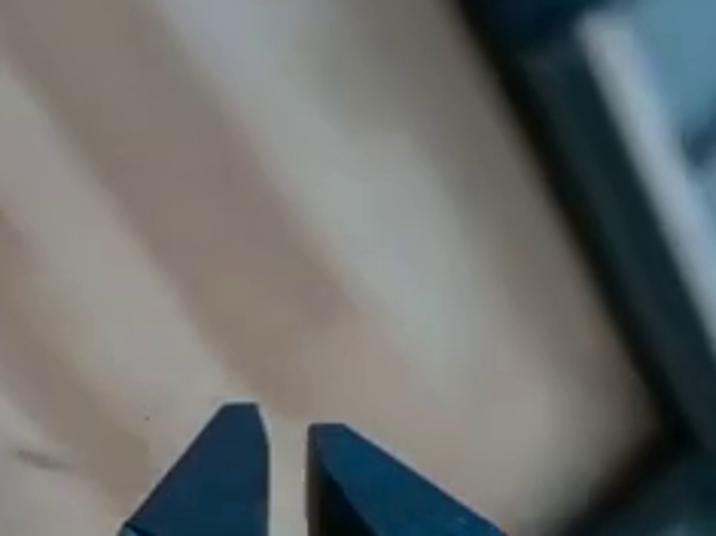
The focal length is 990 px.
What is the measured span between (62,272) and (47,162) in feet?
0.080

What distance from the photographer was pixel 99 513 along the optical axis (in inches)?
8.93

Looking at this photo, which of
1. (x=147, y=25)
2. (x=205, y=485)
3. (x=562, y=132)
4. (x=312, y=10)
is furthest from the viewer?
(x=562, y=132)

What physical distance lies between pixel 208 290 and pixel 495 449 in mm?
102

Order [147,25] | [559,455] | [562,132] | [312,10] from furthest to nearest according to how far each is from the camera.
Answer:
1. [559,455]
2. [562,132]
3. [312,10]
4. [147,25]

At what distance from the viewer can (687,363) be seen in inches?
11.77

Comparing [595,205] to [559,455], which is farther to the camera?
[559,455]

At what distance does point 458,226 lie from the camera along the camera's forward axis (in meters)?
0.266

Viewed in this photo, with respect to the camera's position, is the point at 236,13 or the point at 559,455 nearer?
the point at 236,13

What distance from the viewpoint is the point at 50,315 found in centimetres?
21.3

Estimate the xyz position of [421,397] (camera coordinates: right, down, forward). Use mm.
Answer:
(16, 35, 270)

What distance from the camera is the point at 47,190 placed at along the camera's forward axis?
20.8cm

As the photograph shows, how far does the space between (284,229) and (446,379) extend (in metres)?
0.066

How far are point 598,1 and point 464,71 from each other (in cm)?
4.0

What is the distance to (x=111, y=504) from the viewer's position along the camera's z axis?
228 mm

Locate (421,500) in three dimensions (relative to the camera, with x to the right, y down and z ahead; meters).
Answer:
(0.005, 0.020, 0.084)

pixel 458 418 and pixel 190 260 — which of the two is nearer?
pixel 190 260

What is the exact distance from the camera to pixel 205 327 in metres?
0.233

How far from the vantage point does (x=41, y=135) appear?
20.5cm

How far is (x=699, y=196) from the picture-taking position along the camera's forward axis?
61.66 inches

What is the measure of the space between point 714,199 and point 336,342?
1438 mm

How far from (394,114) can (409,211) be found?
2.5 centimetres

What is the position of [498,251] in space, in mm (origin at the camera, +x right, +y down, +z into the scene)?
(36, -4, 274)
